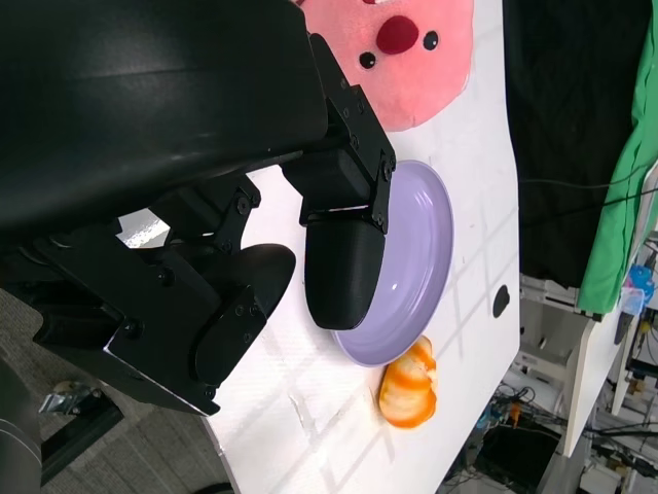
Tell me: the spot at pixel (223, 394) or the spot at pixel (444, 142), which is nearer the camera? Answer: the spot at pixel (223, 394)
Tell me if the spot at pixel (395, 361) is beyond 900 millimeters from the camera. Answer: no
What depth would a depth sensor at the camera report for the spot at pixel (342, 270)? Answer: 134 millimeters
Next, the distance between the spot at pixel (223, 394) and the spot at pixel (342, 270). Answer: 208 millimeters
